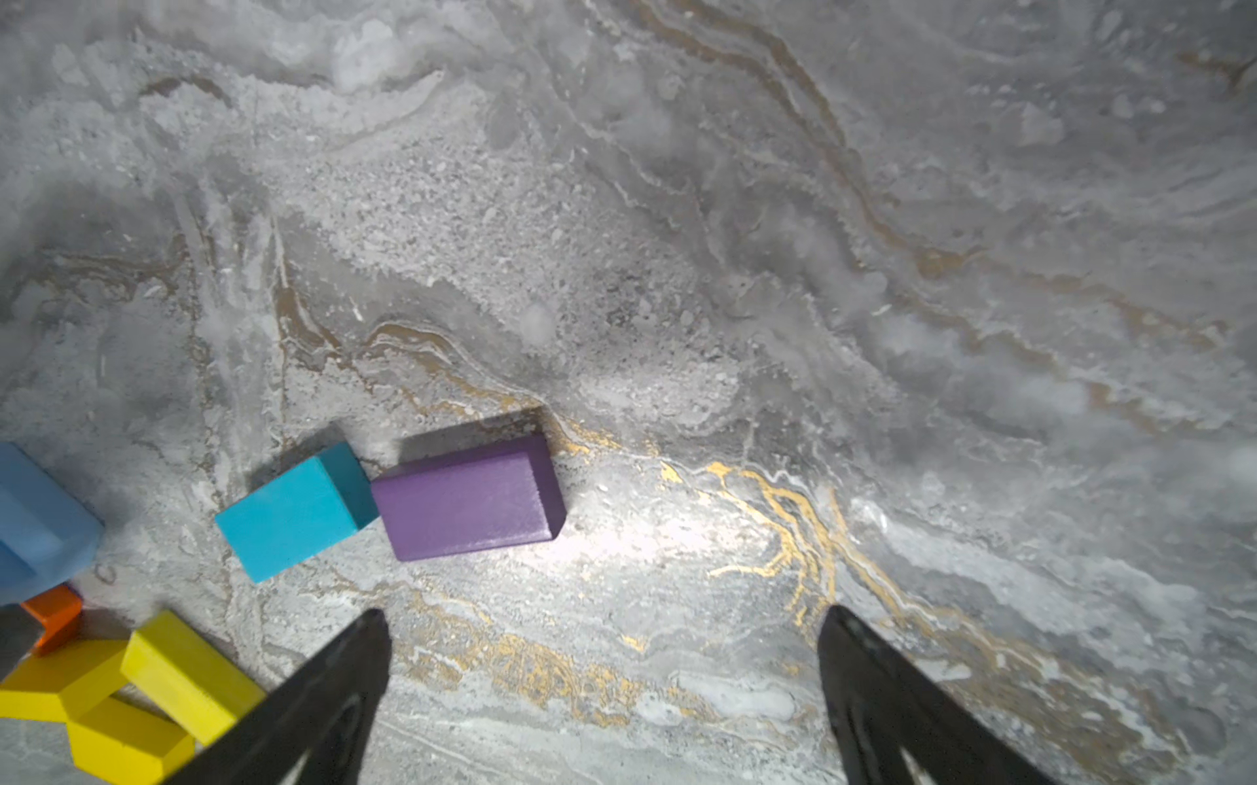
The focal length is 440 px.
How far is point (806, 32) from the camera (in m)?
0.112
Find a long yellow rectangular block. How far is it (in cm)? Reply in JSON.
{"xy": [128, 745], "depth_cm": 21.6}
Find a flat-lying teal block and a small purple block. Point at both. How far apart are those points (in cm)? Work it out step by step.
Flat-lying teal block: pixel (311, 505), depth: about 15.9 cm
Small purple block: pixel (469, 500), depth: about 14.3 cm
Offset across the image: about 6.2 cm
Depth offset = 15.9 - 14.3 = 1.6 cm
Straight-line distance = sqrt(offset across the image^2 + depth offset^2) = sqrt(6.2^2 + 1.6^2) = 6.4 cm
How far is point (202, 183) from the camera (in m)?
0.158
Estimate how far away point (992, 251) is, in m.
0.113
